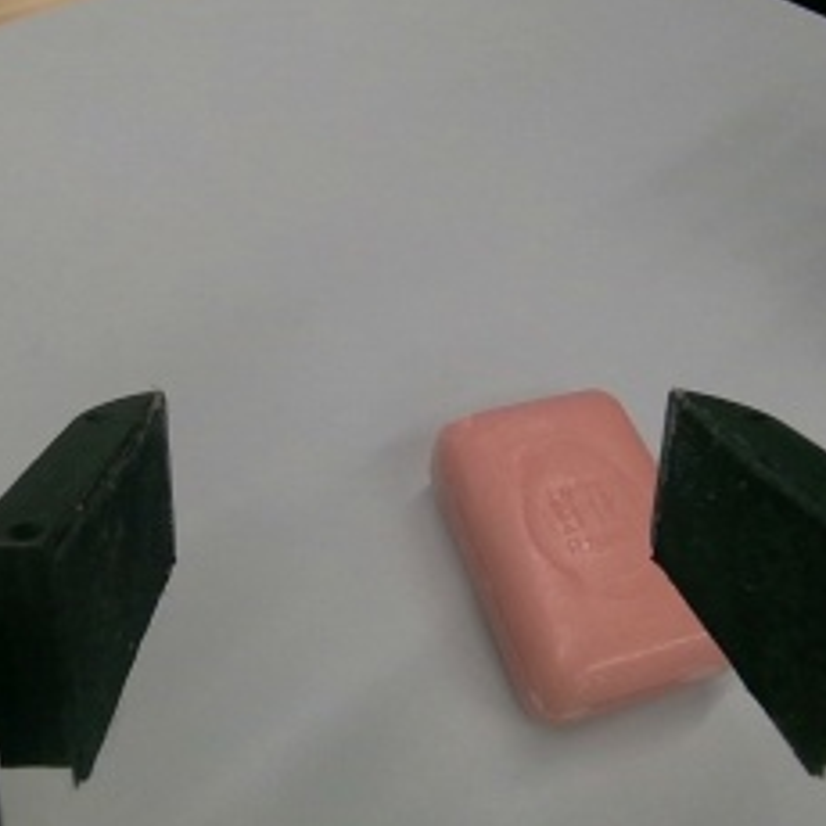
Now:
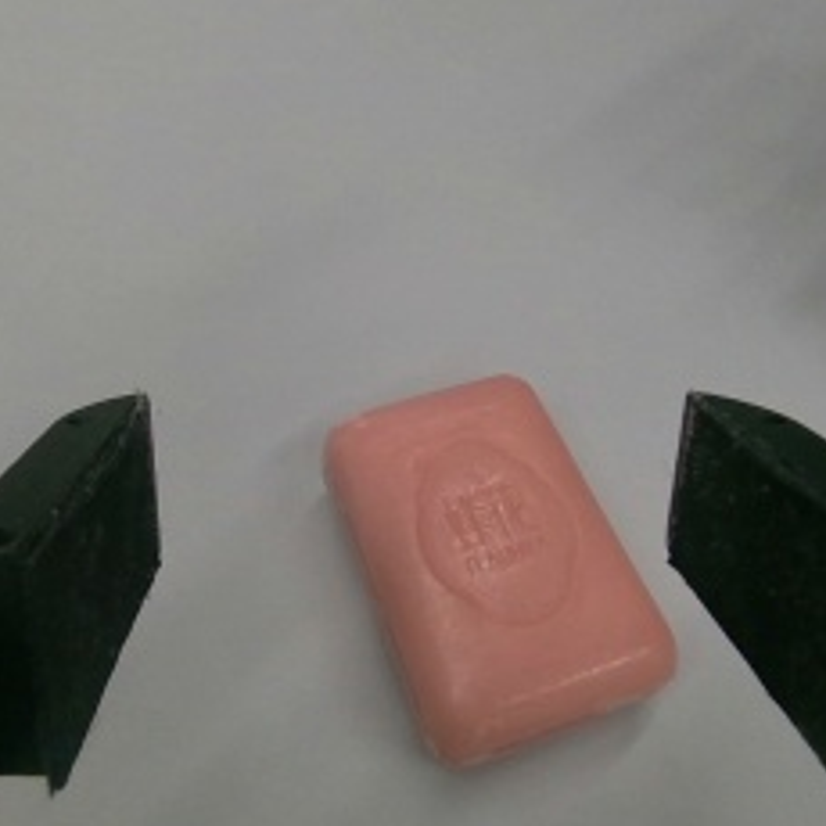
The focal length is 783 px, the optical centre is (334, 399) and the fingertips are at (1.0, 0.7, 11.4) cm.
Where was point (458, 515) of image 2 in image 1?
[560, 503]
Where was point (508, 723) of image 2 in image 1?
[607, 680]
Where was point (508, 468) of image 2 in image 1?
[600, 467]
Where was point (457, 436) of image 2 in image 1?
[556, 437]
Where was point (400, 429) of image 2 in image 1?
[505, 429]
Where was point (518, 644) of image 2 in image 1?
[615, 614]
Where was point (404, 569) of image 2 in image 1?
[513, 545]
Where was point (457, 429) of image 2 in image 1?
[556, 431]
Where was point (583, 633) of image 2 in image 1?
[670, 608]
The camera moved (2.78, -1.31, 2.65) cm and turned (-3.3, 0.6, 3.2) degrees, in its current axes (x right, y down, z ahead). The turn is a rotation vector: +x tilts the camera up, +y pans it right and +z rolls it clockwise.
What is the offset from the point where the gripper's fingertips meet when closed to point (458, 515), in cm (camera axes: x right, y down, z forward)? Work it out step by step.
In image 1: (560, 503)
Lens distortion: small
Without the rotation = (560, 503) rotated by (3.3, -0.6, -3.2) degrees = (554, 445)
Disparity in x = 554 - 458 = 96 px
Pixels from centre = 554 - 334 = 220 px
Depth = (focal length · move right - pixels from centre · move ahead) / disparity = (783 · 2.78 - 220 · 2.65) / 96 = (2176.74 - 583) / 96 = 1593.74 / 96 = 16.6 cm
Right of the camera = (x - centre x) · depth / focal length = (458 - 334) · 16.6 / 783 = 2.6 cm
Down from the camera = (y - centre y) · depth / focal length = (515 - 399) · 16.6 / 783 = 2.5 cm
From the fingertips = (right, down, depth) - fingertips = (2.6, 2.5, 16.6) - (1.0, 0.7, 11.4) = (1.6, 1.8, 5.2) cm
Would the fingertips close on that exact spot? no
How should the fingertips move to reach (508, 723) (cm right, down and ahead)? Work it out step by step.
In image 1: (607, 680)
Lens distortion: small
Without the rotation = (607, 680) rotated by (3.3, -0.6, -3.2) degrees = (607, 614)
Disparity in y = 614 - 723 = -109 px
Pixels from centre = 614 - 399 = 215 px
Depth = (focal length · move down - pixels from centre · move ahead) / disparity = (783 · (-1.31) - 215 · 2.65) / (-109) = (-1025.73 - 569.75) / (-109) = -1595.48 / (-109) = 14.6 cm
Right of the camera = (x - centre x) · depth / focal length = (508 - 334) · 14.6 / 783 = 3.2 cm
Down from the camera = (y - centre y) · depth / focal length = (723 - 399) · 14.6 / 783 = 6.0 cm
From the fingertips = (right, down, depth) - fingertips = (3.2, 6.0, 14.6) - (1.0, 0.7, 11.4) = (2.2, 5.3, 3.2) cm
Would the fingertips close on that exact spot? no
